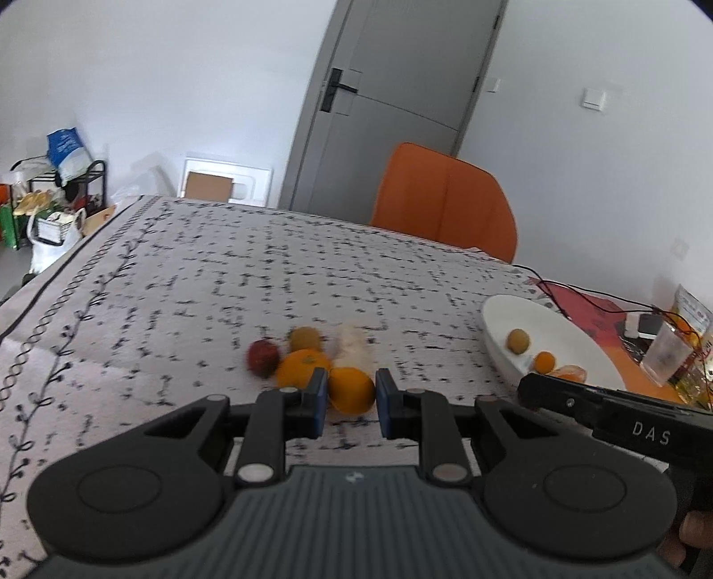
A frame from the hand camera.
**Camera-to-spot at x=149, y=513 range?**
4.1cm

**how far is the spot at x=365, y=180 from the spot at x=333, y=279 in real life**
146.9cm

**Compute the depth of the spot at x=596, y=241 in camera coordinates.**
86.7cm

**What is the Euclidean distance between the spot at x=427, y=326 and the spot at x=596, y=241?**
92.5cm

